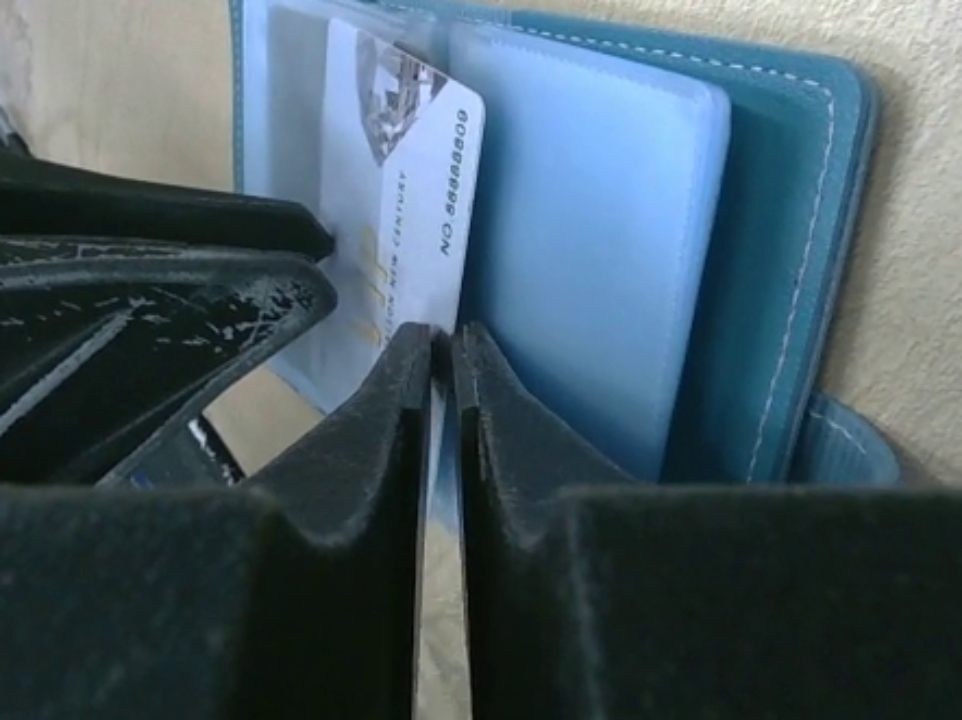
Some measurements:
Operator: The card holder at (804, 112), left of the hand or right of it? Use a full sentence.
Robot: In the photo, the card holder at (804, 112) is found to the right of the gripper.
Operator: Guess how far the card holder at (804, 112) is from the lens. Use a full sentence.
Robot: Relative to the camera, the card holder at (804, 112) sits at a depth of 10.0 cm.
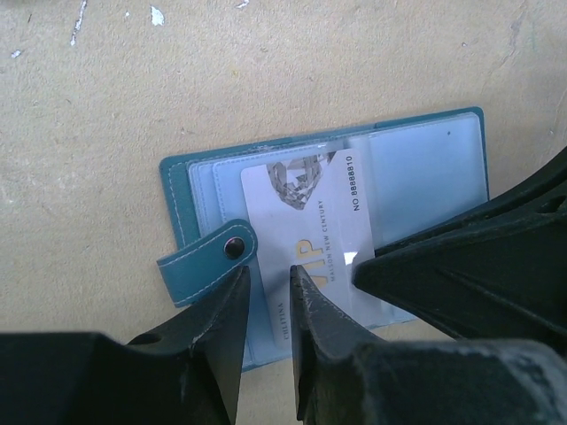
Operator: The white VIP card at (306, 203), left of the hand or right of it? Use a full sentence.
Robot: In the photo, the white VIP card is found to the right of the gripper.
Operator: Guess how far the white VIP card is from the lens. Use a full sentence.
Robot: Relative to the camera, the white VIP card sits at a depth of 15.1 cm.
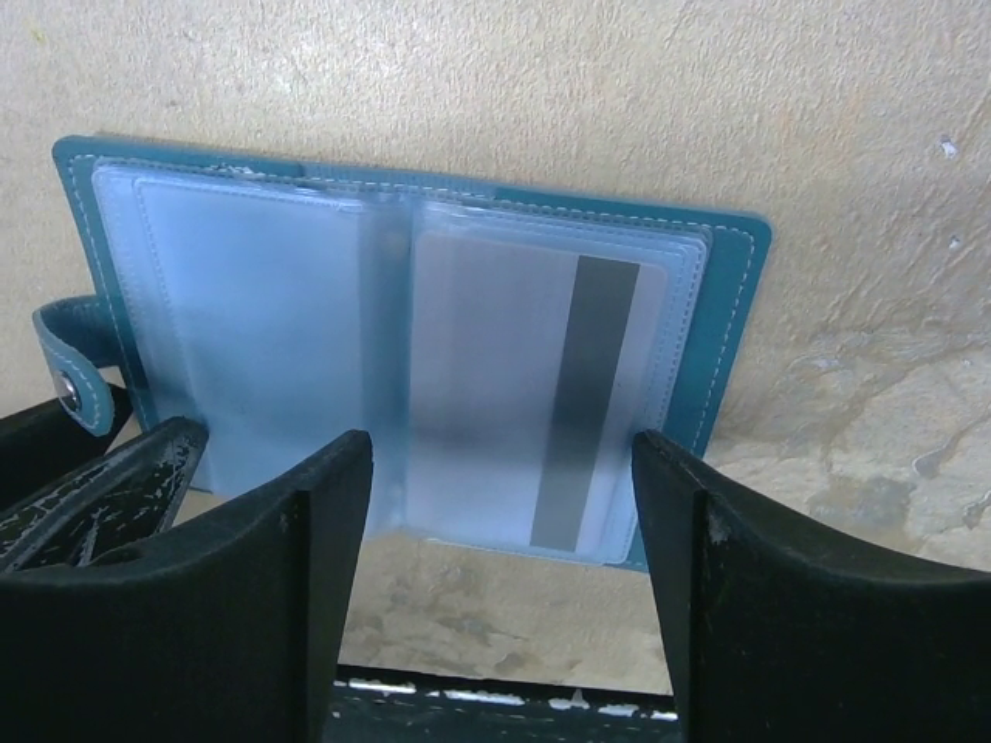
Operator: Guess how far the blue card holder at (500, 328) is from the lens. Use a full sentence.
Robot: Relative to the camera, the blue card holder sits at a depth of 14.1 cm.
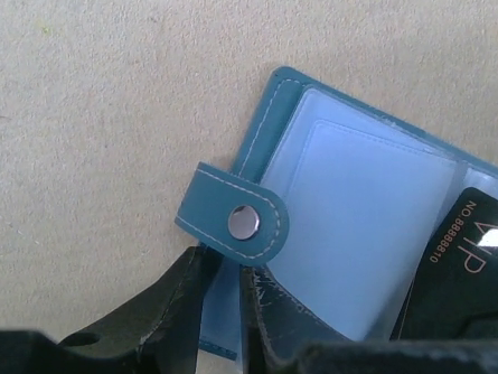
Operator: Guess how far the black card is from the lens. Use a full sentence.
Robot: Relative to the camera, the black card sits at a depth of 14.4 cm.
